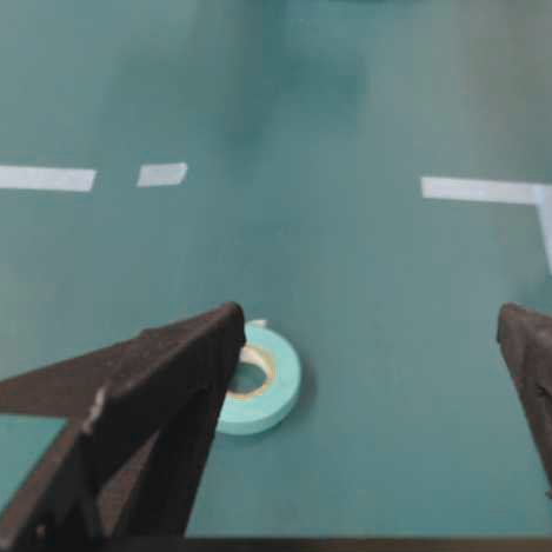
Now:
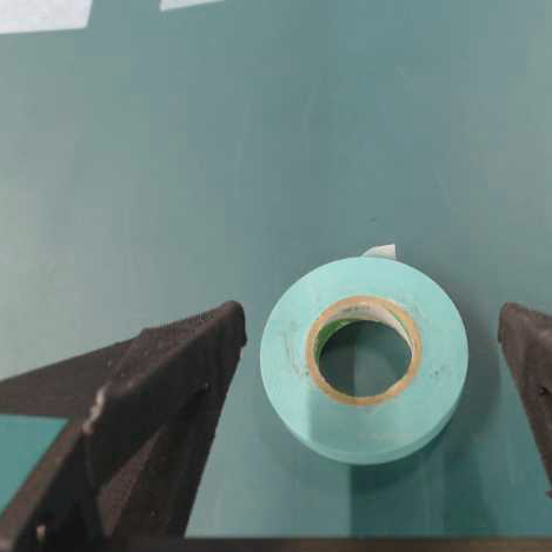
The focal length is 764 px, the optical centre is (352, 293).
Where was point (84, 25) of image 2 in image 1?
[88, 190]
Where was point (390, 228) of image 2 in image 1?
[264, 316]
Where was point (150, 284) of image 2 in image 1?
[119, 336]
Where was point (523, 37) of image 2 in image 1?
[349, 221]
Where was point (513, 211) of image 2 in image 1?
[334, 311]
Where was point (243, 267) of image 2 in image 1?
hidden
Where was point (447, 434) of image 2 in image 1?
[285, 422]
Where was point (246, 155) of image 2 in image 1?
[183, 271]
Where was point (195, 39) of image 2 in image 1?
[158, 204]
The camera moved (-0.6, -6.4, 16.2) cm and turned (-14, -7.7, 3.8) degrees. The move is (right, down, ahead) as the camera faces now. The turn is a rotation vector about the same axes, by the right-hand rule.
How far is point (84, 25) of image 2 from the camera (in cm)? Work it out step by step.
Match in image 1: (88, 190)
Lens distortion: small
Corrected for the turn = (88, 190) rotated by (14, 7.7, -3.8) degrees = (174, 13)
Shift in x = 174 - 84 = 90 px
Pixels from centre = 174 - 352 = -178 px
Depth = (focal length * move right - pixels from centre * move ahead) / shift = (764 * (-0.6) - (-178) * 16.2) / 90 = (-458.4 - (-2883.6)) / 90 = 2425.2 / 90 = 26.9 cm
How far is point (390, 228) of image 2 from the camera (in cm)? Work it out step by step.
Match in image 1: (264, 316)
Lens distortion: small
Corrected for the turn = (264, 316) rotated by (14, 7.7, -3.8) degrees = (362, 130)
Shift in y = 130 - 228 = -98 px
Pixels from centre = 130 - 293 = -163 px
Depth = (focal length * move down - pixels from centre * move ahead) / shift = (764 * (-6.4) - (-163) * 16.2) / (-98) = (-4889.6 - (-2640.6)) / (-98) = -2249 / (-98) = 22.9 cm
